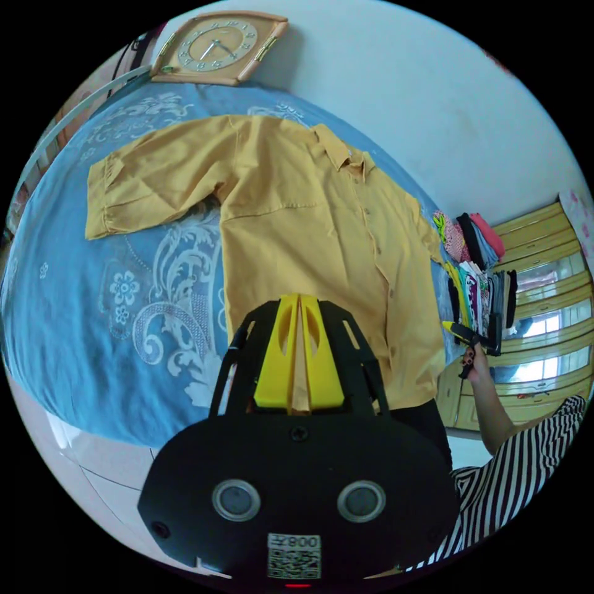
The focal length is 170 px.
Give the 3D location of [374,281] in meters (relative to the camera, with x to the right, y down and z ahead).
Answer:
(0.122, -0.035, 0.271)

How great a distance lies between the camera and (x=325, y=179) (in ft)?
0.866

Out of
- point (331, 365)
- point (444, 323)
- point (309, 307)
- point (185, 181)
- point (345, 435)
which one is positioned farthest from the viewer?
point (444, 323)

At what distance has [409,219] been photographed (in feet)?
1.322

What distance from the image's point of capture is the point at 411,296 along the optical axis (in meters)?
0.326

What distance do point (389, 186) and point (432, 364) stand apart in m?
0.479

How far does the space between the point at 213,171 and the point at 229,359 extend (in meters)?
0.214

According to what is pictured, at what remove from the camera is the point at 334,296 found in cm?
22.2

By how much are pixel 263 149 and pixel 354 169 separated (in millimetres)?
212

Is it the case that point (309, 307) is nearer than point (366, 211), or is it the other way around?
point (309, 307)

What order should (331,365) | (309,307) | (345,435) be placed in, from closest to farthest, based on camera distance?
(345,435) < (331,365) < (309,307)

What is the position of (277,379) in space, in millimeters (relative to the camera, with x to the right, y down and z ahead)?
(-9, 32, 68)

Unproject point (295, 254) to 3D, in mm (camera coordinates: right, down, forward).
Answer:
(-5, -58, 207)

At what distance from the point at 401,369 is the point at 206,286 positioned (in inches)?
13.11

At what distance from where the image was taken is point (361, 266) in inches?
10.31

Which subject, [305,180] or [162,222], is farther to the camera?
[305,180]

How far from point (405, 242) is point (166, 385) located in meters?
0.494

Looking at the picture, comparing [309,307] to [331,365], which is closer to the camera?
[331,365]

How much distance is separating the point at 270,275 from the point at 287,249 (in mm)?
41

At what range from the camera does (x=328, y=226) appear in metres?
0.244

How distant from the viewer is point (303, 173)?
9.61 inches

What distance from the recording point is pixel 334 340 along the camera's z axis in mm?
87

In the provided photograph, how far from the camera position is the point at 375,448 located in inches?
1.60
